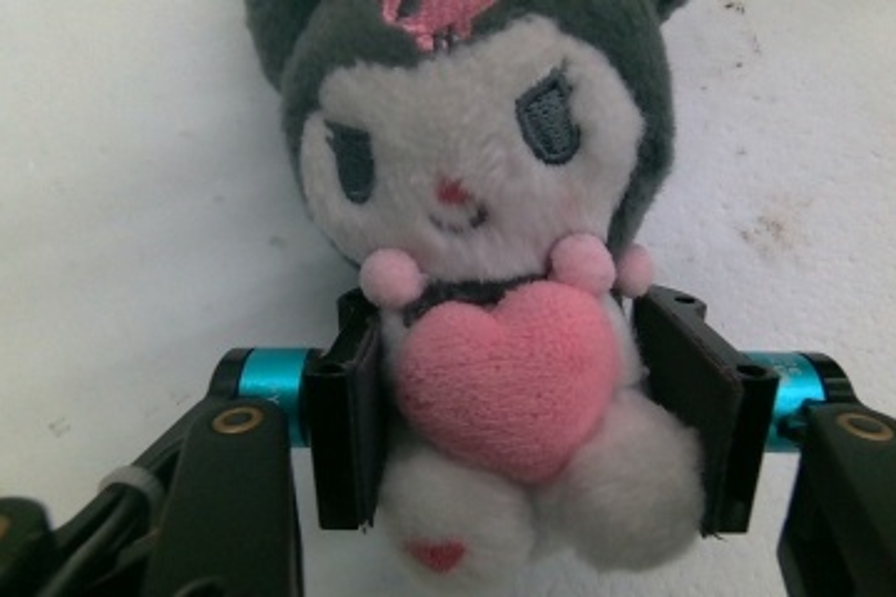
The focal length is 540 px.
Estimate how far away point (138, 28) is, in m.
0.123
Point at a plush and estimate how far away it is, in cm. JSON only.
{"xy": [476, 115], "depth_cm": 6.8}
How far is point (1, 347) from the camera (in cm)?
11.7
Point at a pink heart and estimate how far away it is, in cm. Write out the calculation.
Pixel: (508, 369)
Opposite edges: (411, 334), (603, 405)
Size in pixels = sqrt((603 - 411)^2 + (405 - 334)^2) = 205 px
True size: about 2.4 cm
Distance = focal length * true size / size in pixels = 540 * 2.4 / 205 = 6.3 cm
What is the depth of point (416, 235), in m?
0.069
